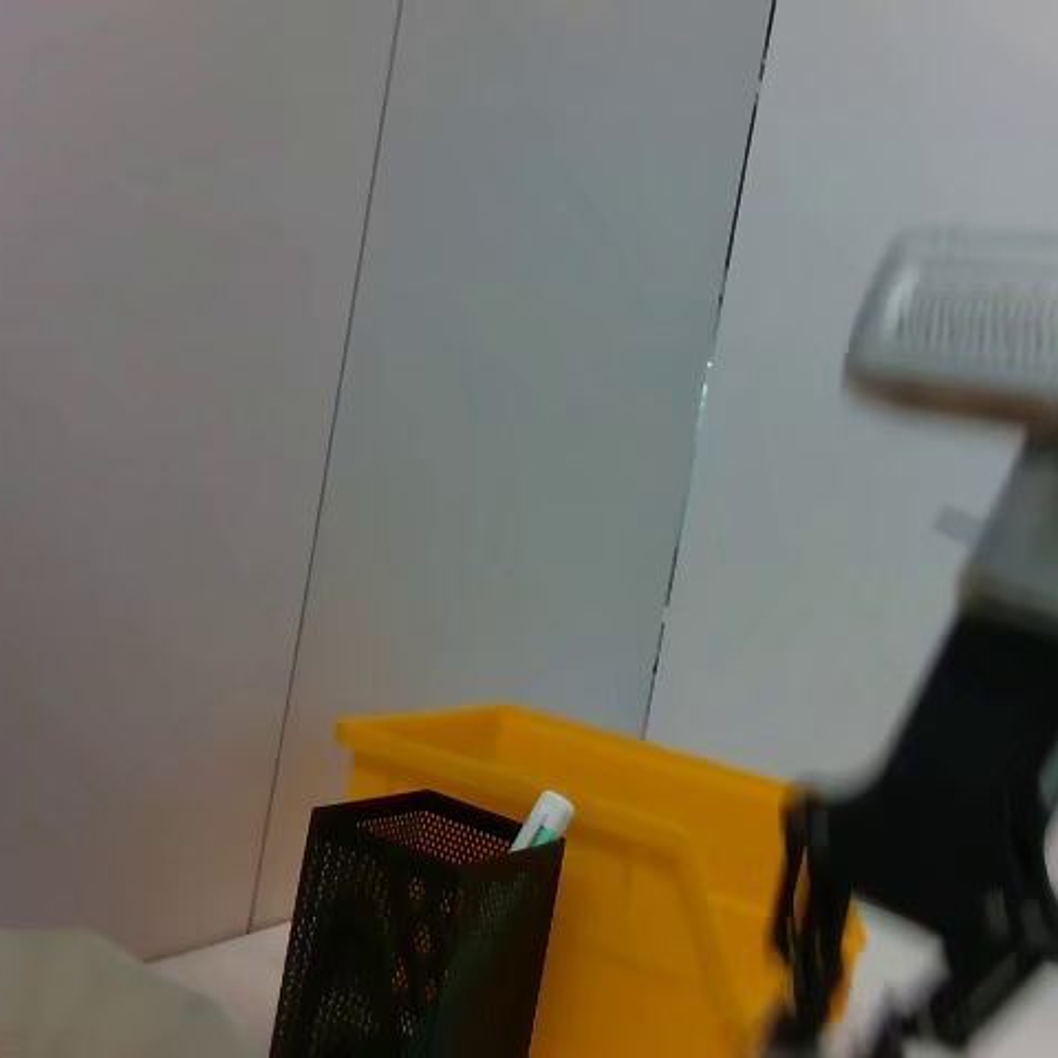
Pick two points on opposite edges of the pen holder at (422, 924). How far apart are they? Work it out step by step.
True size ≈ 9.7 cm
Edges: (295, 915), (546, 956)
Size in pixels = √((546 − 295)² + (956 − 915)²) = 254 px
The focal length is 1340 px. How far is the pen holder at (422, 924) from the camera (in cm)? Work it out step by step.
Distance from the camera = focal length × true size / size in pixels = 1340 × 9.7 / 254 = 51.2 cm
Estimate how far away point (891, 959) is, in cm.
79.4
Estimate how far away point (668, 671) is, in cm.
101.9
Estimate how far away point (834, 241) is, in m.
0.972
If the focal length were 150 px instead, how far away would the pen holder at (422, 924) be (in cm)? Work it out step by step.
Distance from the camera = focal length × true size / size in pixels = 150 × 9.7 / 254 = 5.7 cm
